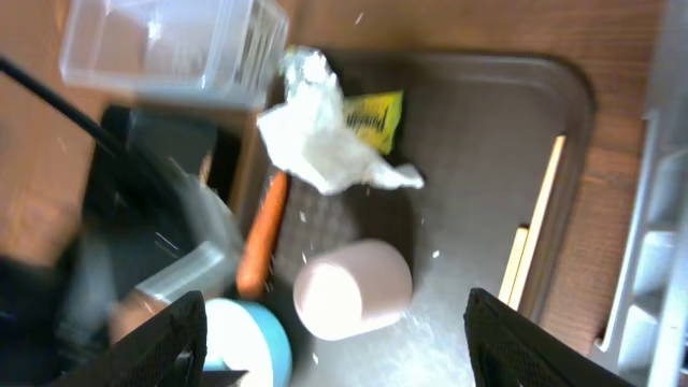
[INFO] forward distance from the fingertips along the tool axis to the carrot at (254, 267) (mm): 222
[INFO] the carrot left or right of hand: left
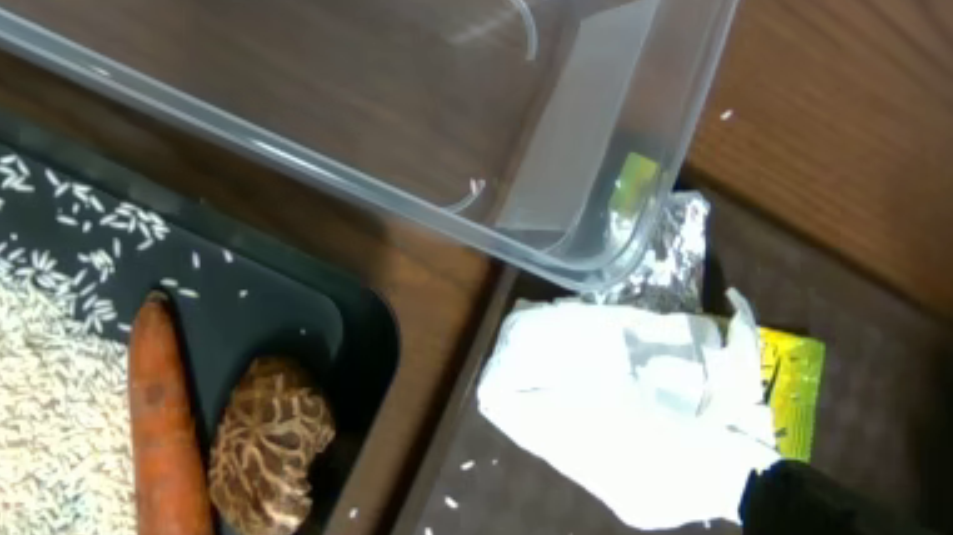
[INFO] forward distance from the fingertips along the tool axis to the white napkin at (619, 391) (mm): 178
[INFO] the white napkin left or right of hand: right
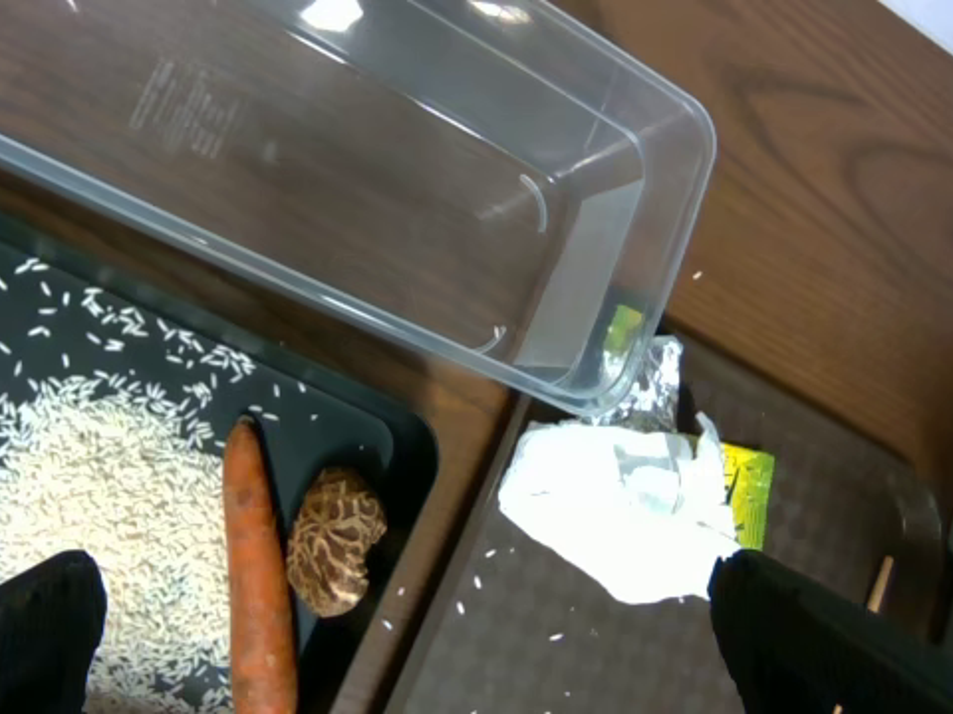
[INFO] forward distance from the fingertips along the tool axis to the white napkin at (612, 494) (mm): 179
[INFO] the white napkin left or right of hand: right
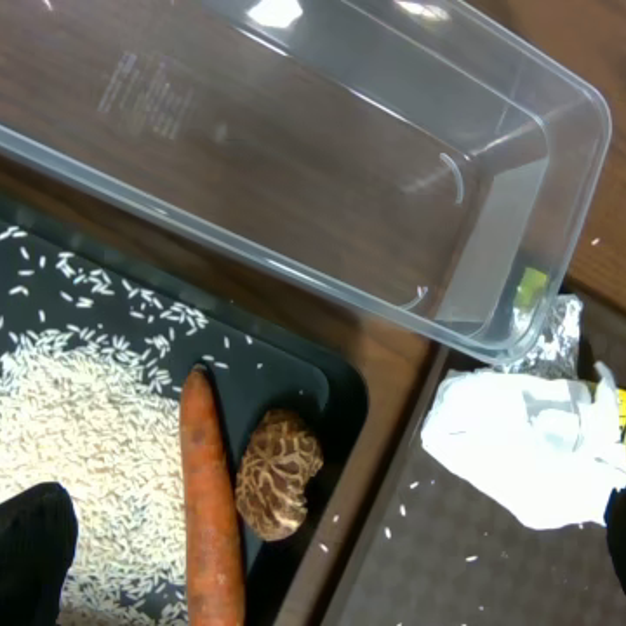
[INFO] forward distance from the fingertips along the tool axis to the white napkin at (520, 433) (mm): 179
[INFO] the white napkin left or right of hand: right
